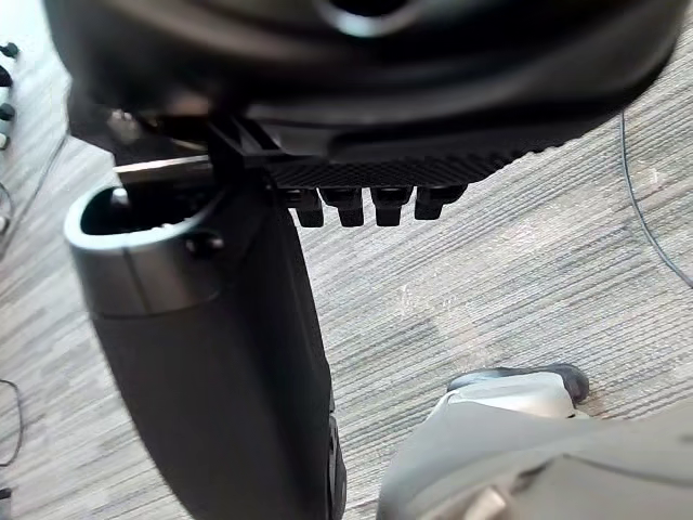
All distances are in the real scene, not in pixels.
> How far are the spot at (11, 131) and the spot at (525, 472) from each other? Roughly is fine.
183 cm.
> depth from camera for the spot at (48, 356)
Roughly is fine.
92 cm.
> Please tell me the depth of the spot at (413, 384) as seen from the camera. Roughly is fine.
55 cm.
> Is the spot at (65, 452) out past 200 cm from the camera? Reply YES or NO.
NO.
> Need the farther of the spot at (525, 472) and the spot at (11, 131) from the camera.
The spot at (11, 131).
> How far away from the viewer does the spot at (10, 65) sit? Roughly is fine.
128 cm.
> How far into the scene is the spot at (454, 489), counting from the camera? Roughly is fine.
9 cm.
